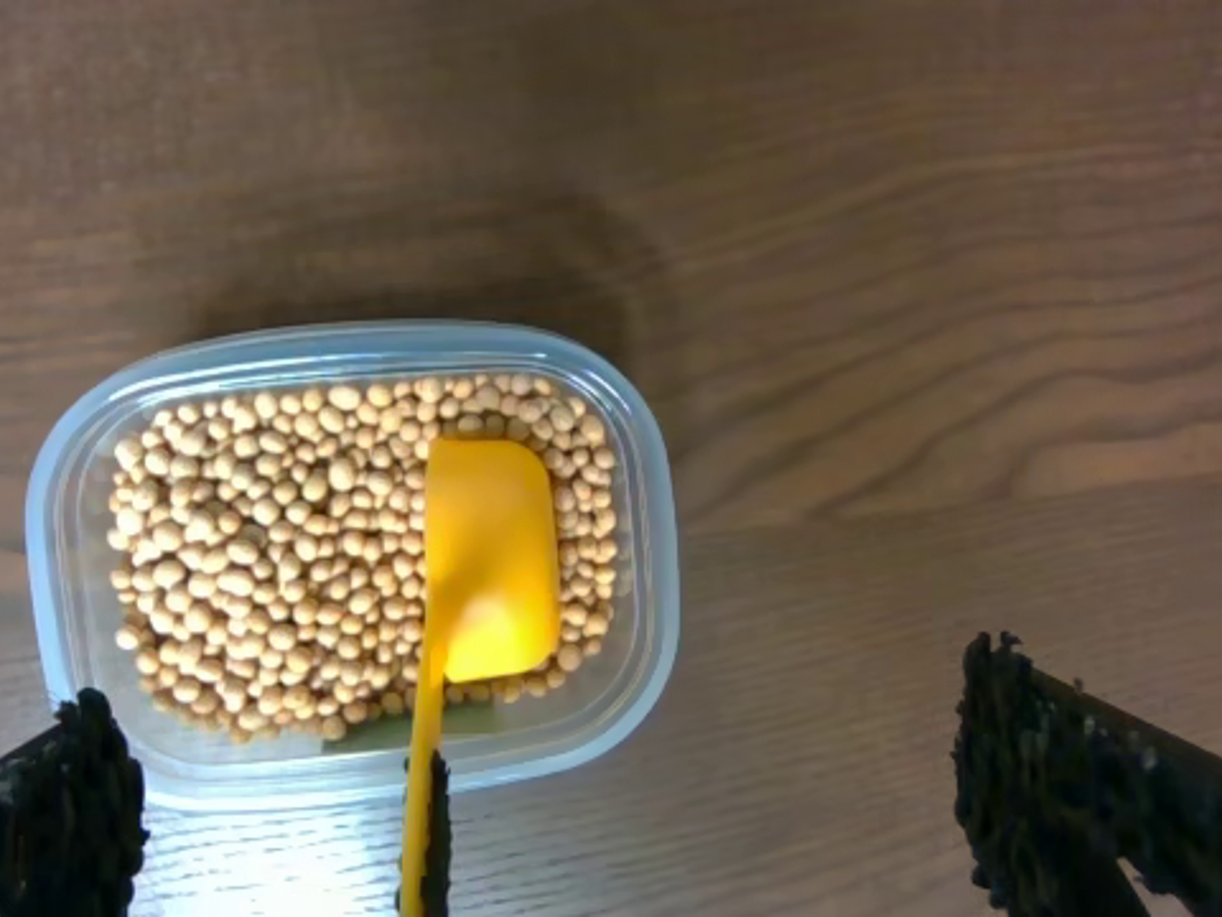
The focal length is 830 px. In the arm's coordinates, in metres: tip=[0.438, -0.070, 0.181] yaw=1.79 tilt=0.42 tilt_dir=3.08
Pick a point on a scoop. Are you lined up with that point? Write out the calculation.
Scoop: pixel (487, 510)
Going straight down, the gripper lands at: (461, 581)
Offset right in the image: about 0.007 m
Offset up in the image: about 0.018 m
Image right, in the arm's axes = (cos(yaw), sin(yaw)) = (cos(1.79), sin(1.79)) = (-0.217, 0.976)
Image up, in the arm's axes = (-sin(yaw), cos(yaw)) = (-0.976, -0.217)
Move = offset right * image right + offset up * image up = 0.007 * (-0.217, 0.976) + 0.018 * (-0.976, -0.217) = (-0.019, 0.003) m
New position = tip + move = (0.438, -0.070) + (-0.019, 0.003) = (0.419, -0.067) m
Length of the move = sqrt((-0.019)^2 + 0.003^2) = 0.019 m
Lined up (within 0.02 m)? 0.019 < 0.02, so yes
